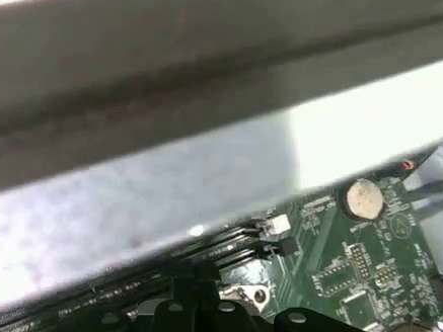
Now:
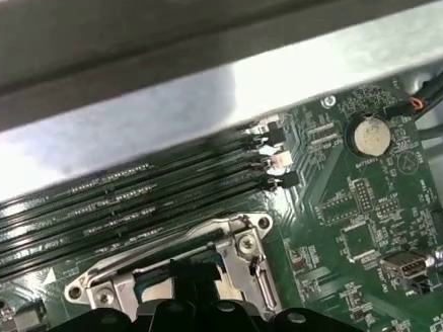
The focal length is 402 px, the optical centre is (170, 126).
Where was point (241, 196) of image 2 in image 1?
[235, 267]
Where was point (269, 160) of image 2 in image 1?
[264, 225]
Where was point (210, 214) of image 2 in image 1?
hidden
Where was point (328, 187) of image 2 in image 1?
[325, 254]
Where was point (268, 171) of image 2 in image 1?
[263, 237]
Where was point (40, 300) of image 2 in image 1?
out of view
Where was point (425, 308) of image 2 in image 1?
out of view
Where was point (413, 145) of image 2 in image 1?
[404, 207]
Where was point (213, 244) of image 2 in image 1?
hidden
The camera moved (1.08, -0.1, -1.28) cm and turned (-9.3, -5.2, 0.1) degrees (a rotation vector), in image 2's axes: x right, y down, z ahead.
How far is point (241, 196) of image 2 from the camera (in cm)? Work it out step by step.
Same point in image 1: (235, 267)
Lens distortion: small
Without the rotation = (235, 267) rotated by (9.3, 5.2, -0.1) degrees = (270, 199)
Parallax in x = 270 - 241 = 29 px
Pixels from centre = 270 - 170 = 100 px
Depth = (focal length × move right - pixels from centre × move ahead) / parallax = (402 × 1.08 - 100 × (-1.28)) / 29 = (434.16 - (-128)) / 29 = 562.16 / 29 = 19.4 cm
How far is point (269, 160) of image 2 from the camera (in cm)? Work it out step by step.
Same point in image 1: (264, 225)
Lens distortion: small
Without the rotation = (264, 225) rotated by (9.3, 5.2, -0.1) degrees = (301, 159)
Parallax in x = 301 - 269 = 32 px
Pixels from centre = 301 - 170 = 131 px
Depth = (focal length × move right - pixels from centre × move ahead) / parallax = (402 × 1.08 - 131 × (-1.28)) / 32 = (434.16 - (-167.68)) / 32 = 601.84 / 32 = 18.8 cm
